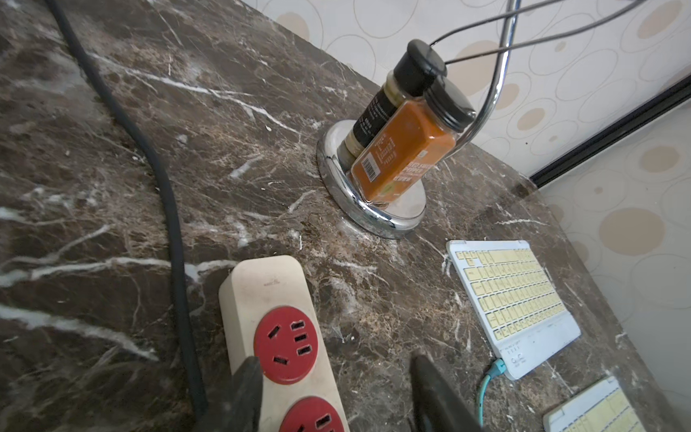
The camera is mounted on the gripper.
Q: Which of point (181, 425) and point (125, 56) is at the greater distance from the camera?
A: point (125, 56)
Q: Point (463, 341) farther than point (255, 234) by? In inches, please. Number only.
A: 2.8
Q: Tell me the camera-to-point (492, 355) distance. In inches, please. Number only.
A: 11.4
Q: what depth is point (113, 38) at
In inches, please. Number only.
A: 8.6
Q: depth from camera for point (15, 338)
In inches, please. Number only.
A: 4.4
